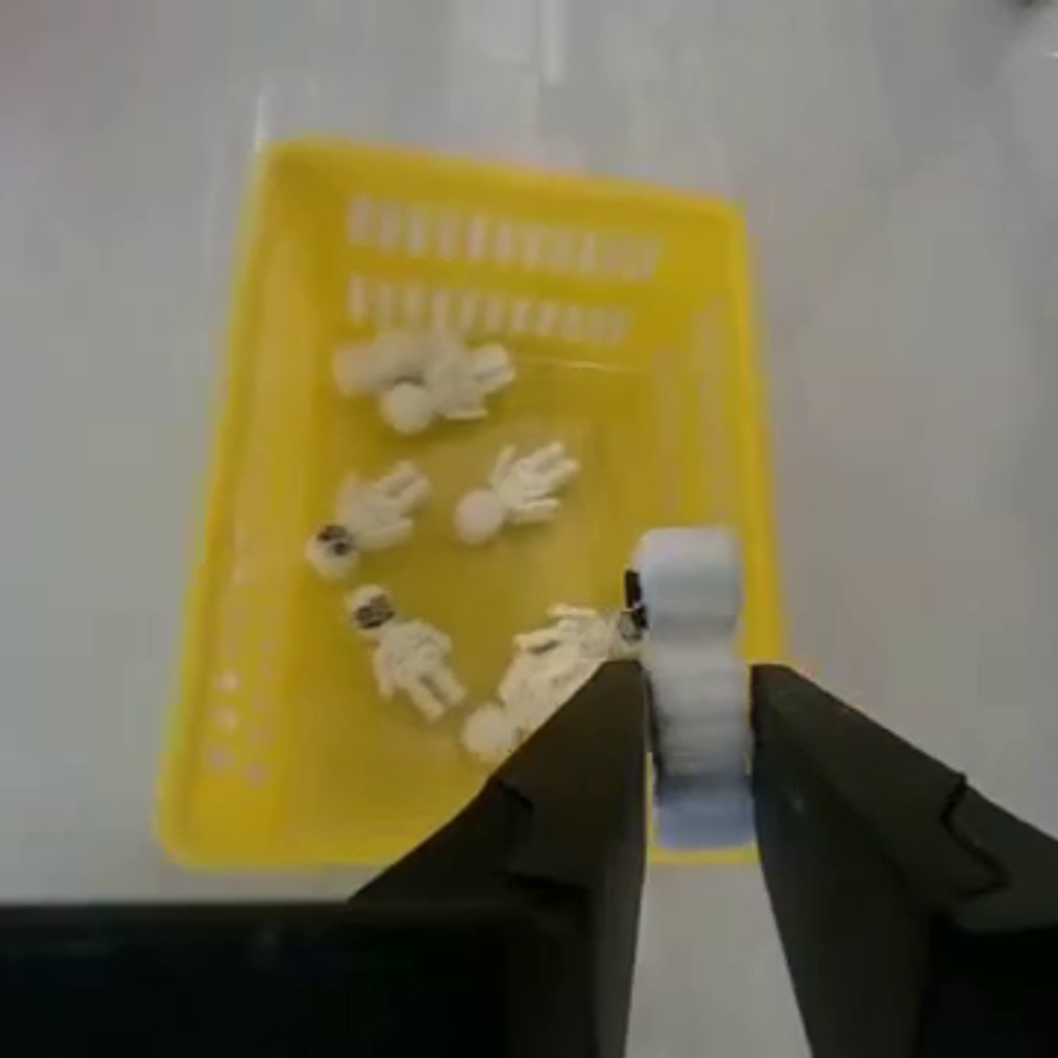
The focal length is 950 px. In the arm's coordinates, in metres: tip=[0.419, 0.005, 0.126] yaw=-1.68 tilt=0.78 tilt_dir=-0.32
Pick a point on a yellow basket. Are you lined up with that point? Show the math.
Yellow basket: at (239, 794)
Spot straight below the gripper: (702, 704)
Error right in the image ≈ -0.063 m
Error up in the image ≈ 0.000 m
Image right, in the arm's axes = (cos(yaw), sin(yaw)) = (cos(-1.68), sin(-1.68)) = (-0.109, -0.994)
Image up, in the arm's axes = (-sin(yaw), cos(yaw)) = (0.994, -0.109)
Move = error right × image right + error up × image up = -0.063 × (-0.109, -0.994) + 0.000 × (0.994, -0.109) = (0.007, 0.063) m
Goal = tip + move = (0.419, 0.005) + (0.007, 0.063) = (0.426, 0.068) m
Length of the move = √(0.007² + 0.063²) = 0.063 m
Lined up (within 0.02 m)? 0.063 ≥ 0.02, so no
